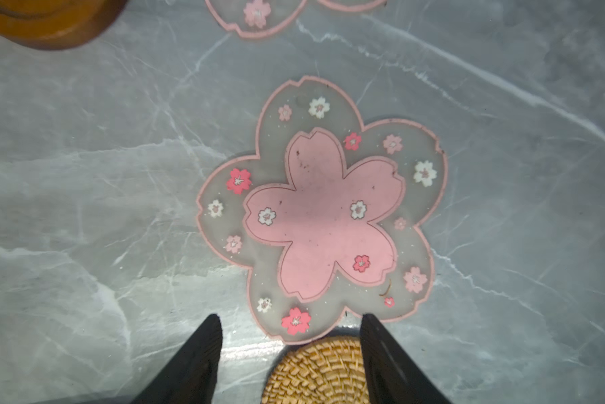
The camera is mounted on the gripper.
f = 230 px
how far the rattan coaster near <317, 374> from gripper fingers Roughly 0.08 m.
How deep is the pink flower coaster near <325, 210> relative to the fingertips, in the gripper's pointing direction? Roughly 0.06 m.
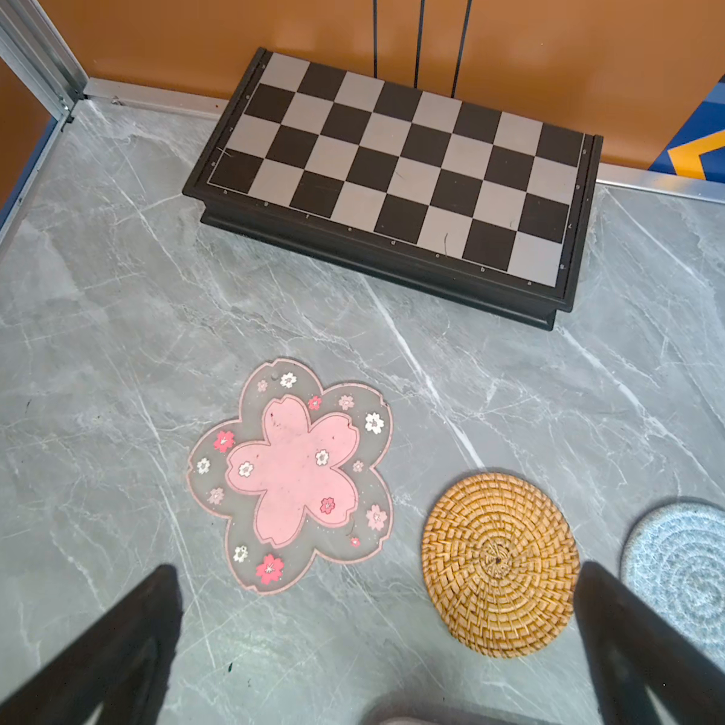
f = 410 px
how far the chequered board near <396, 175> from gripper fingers Roughly 0.30 m.
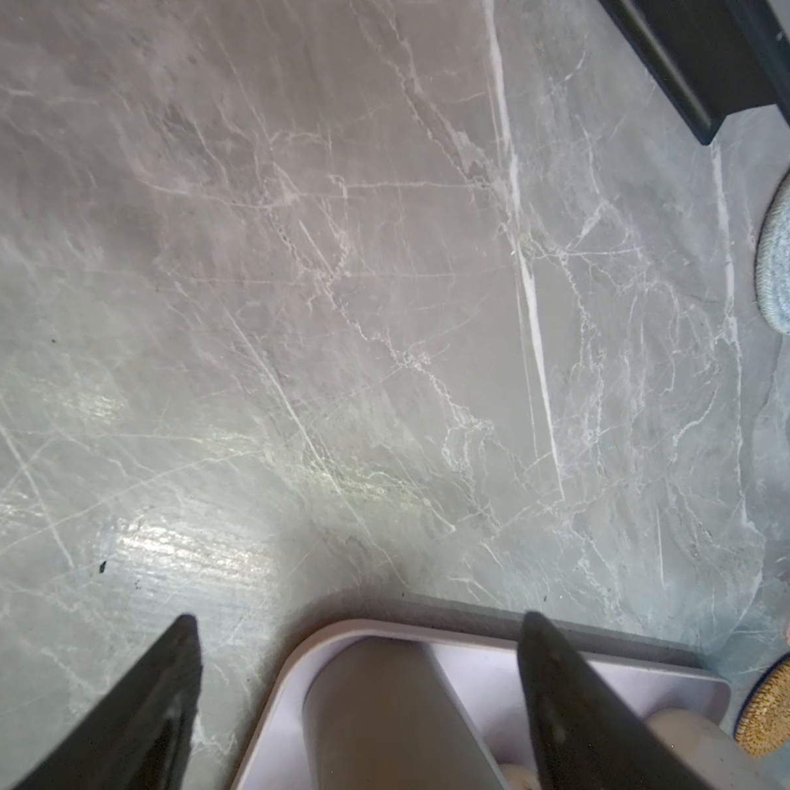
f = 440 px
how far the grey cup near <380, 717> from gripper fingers Roughly 0.13 m.
